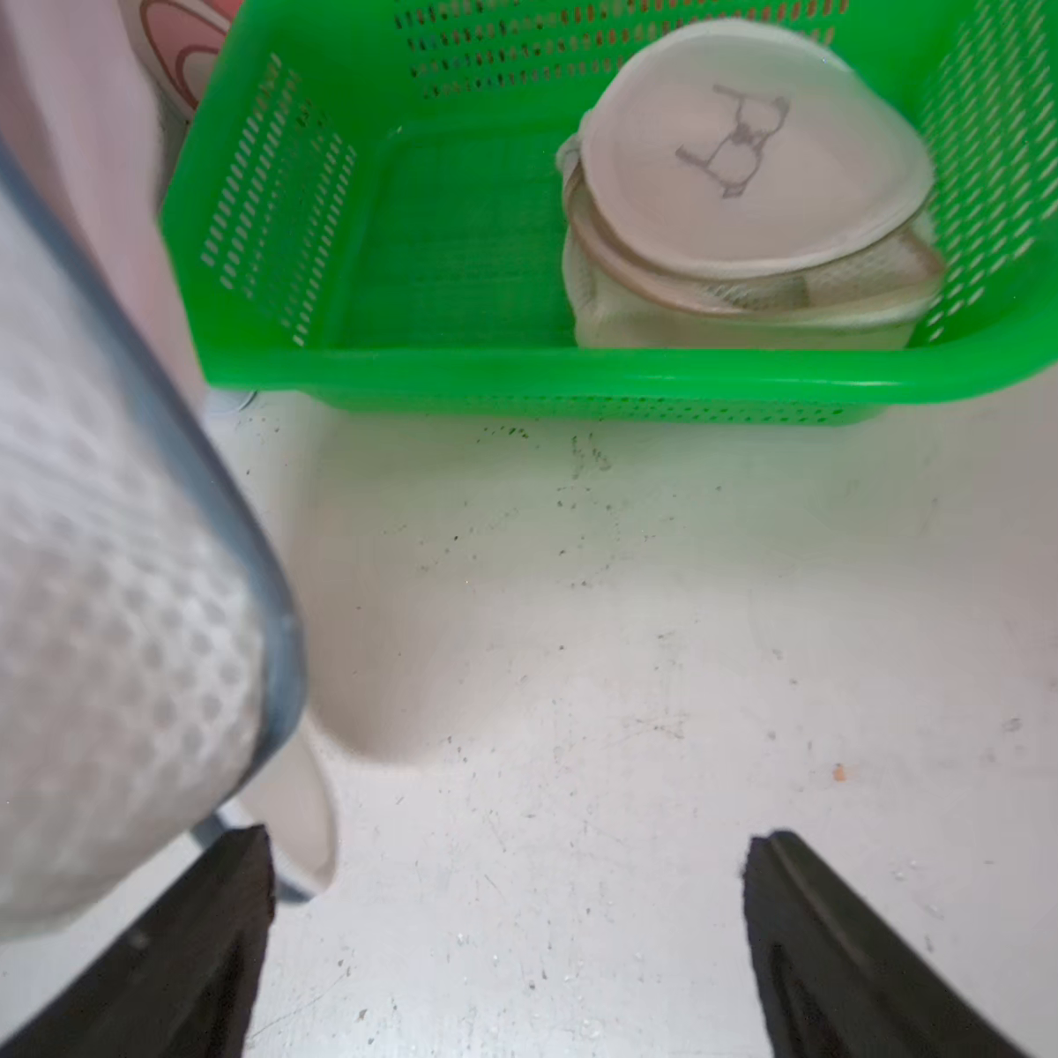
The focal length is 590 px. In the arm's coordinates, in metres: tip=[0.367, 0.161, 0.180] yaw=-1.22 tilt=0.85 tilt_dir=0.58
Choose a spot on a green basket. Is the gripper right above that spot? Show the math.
Green basket: at (364, 226)
Going straight down, the gripper lands at: (625, 805)
Offset right in the picture ≈ -0.146 m
Offset up in the picture ≈ 0.316 m
Picture right, in the arm's axes = (cos(yaw), sin(yaw)) = (cos(-1.22), sin(-1.22)) = (0.344, -0.939)
Picture up, in the arm's axes = (-sin(yaw), cos(yaw)) = (0.939, 0.344)
Move = offset right × picture right + offset up × picture up = -0.146 × (0.344, -0.939) + 0.316 × (0.939, 0.344) = (0.246, 0.246) m
New position = tip + move = (0.367, 0.161) + (0.246, 0.246) = (0.613, 0.407) m
Distance to move = √(0.246² + 0.246²) = 0.348 m
Lined up (within 0.02 m)? 0.348 ≥ 0.02, so no
